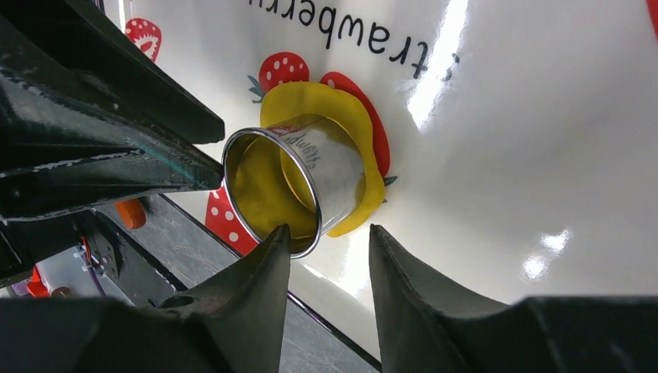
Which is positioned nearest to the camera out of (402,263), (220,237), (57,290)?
(402,263)

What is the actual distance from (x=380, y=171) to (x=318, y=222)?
0.044 meters

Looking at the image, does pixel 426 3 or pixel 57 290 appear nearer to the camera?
pixel 426 3

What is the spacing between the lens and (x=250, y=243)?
0.798 ft

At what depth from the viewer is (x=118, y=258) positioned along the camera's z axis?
0.442 meters

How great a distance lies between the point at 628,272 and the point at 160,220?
33.9 cm

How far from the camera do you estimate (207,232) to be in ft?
0.888

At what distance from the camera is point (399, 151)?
0.522 ft

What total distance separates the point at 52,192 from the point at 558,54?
0.627 ft

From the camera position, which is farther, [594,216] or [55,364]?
[594,216]

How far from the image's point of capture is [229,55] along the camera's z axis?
0.199m

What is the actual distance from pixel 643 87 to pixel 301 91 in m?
0.126

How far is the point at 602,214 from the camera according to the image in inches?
4.75

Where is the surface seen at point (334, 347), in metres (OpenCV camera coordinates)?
(0.004, 0.112, 0.252)

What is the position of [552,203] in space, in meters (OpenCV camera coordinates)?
(0.080, 0.006, 0.129)

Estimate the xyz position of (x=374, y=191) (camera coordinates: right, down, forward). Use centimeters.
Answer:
(2.1, 0.2, 16.9)

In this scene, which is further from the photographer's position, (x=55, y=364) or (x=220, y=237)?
(x=220, y=237)

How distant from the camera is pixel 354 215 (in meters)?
0.178

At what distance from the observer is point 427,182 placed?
156 mm

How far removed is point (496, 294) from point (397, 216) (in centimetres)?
5.5

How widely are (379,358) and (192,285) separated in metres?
0.218

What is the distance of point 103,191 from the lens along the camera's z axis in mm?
152

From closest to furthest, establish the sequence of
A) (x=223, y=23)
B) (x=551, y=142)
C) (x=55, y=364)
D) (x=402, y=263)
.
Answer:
(x=55, y=364), (x=402, y=263), (x=551, y=142), (x=223, y=23)
